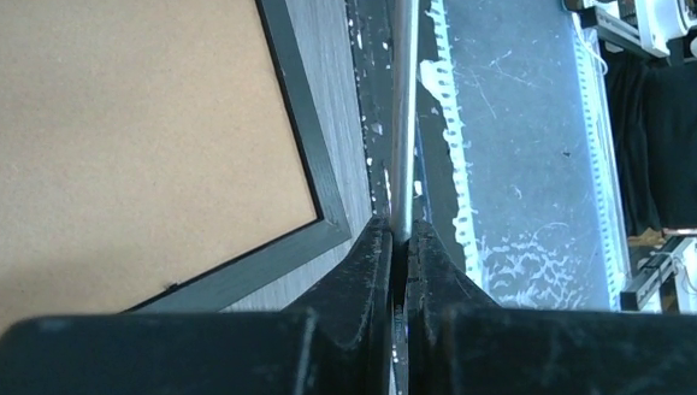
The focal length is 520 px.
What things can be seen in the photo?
Gripper, metal rod, dark-framed brown board, worn grey surface, dark cloth
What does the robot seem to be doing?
Holding a thin metal rod
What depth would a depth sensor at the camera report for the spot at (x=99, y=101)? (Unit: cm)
22.6 cm
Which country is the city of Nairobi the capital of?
Nairobi is the capital of Kenya.
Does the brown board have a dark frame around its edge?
Yes, it does
